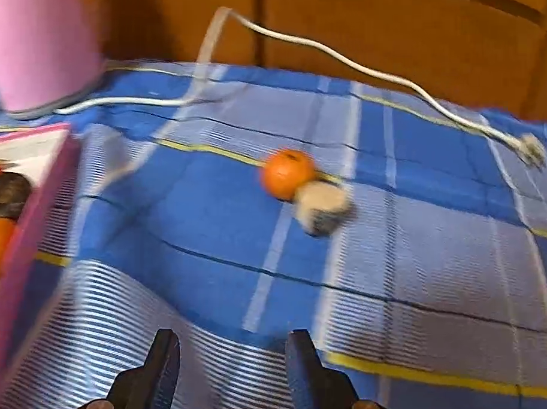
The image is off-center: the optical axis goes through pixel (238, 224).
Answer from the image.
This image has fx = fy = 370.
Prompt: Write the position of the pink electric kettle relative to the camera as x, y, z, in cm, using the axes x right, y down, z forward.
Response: -21.6, -23.0, 30.4

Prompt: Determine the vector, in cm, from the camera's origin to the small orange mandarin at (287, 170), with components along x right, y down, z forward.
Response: 3.8, -4.8, 24.6

